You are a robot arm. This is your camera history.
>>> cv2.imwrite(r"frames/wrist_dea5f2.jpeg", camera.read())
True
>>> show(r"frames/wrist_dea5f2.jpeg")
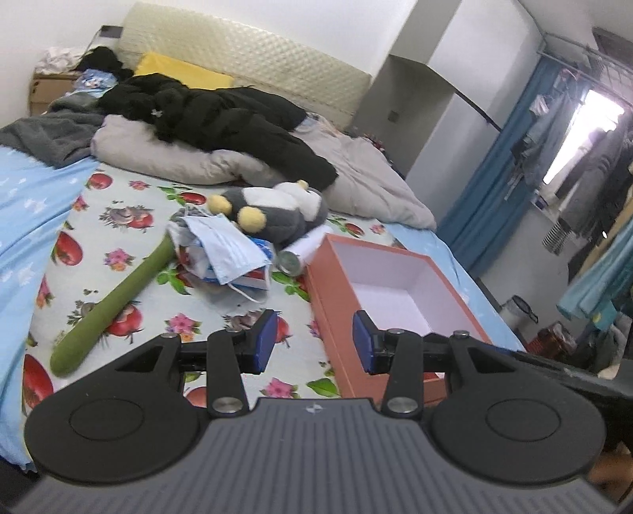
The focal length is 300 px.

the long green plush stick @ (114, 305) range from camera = 35.5 centimetres
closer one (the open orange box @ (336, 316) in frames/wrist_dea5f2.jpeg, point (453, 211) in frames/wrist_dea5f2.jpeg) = the open orange box @ (336, 316) in frames/wrist_dea5f2.jpeg
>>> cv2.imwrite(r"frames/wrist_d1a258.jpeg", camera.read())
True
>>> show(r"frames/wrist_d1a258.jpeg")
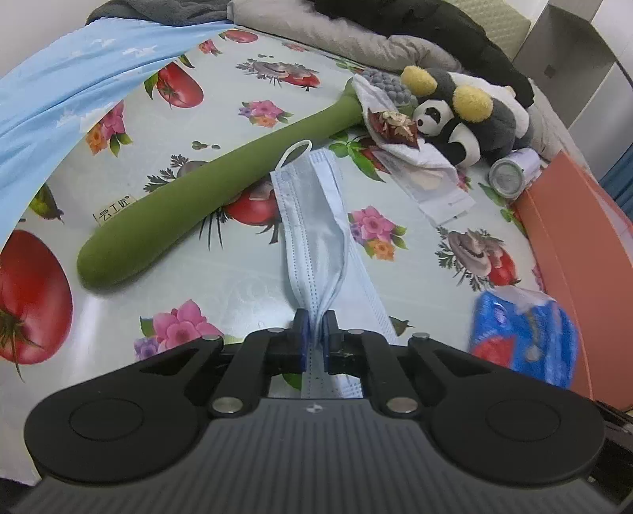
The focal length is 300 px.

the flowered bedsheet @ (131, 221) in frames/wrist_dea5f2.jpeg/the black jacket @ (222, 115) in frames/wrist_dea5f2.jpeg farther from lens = the black jacket
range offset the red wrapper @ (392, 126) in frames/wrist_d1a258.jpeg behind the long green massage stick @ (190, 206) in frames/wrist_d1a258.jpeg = 12.3 centimetres
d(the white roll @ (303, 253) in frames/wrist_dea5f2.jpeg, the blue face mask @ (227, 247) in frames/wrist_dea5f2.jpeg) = 18.2 centimetres
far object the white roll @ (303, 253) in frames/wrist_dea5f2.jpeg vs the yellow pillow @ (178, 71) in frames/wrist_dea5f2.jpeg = the yellow pillow
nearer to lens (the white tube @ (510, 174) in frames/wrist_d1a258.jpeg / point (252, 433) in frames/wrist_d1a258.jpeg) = point (252, 433) in frames/wrist_d1a258.jpeg
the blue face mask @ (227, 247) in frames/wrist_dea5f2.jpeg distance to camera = 47.3 centimetres
